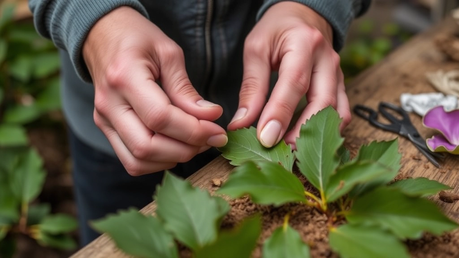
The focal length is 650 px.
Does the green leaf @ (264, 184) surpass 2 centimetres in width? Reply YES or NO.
YES

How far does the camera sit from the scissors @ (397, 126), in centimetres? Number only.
73.6

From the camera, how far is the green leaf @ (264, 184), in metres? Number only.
0.581

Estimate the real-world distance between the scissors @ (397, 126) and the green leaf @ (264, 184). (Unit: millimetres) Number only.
229

